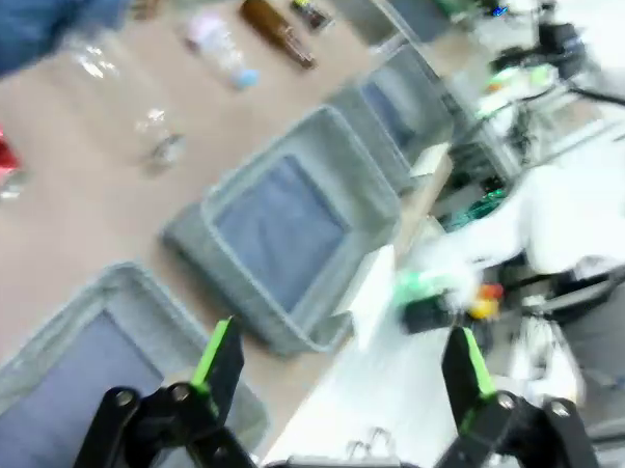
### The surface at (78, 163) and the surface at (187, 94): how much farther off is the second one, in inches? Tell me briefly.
The surface at (187, 94) is farther by 5.8 in.

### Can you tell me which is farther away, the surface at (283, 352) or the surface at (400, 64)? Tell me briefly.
The surface at (400, 64) is the more distant one.

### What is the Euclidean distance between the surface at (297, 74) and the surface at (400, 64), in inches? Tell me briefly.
I get 11.4 in.

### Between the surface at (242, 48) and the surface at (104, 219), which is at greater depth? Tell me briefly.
The surface at (242, 48) lies farther out.

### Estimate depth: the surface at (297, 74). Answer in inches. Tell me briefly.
30.2 in or so.

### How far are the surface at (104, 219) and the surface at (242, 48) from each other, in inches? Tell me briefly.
I get 19.0 in.

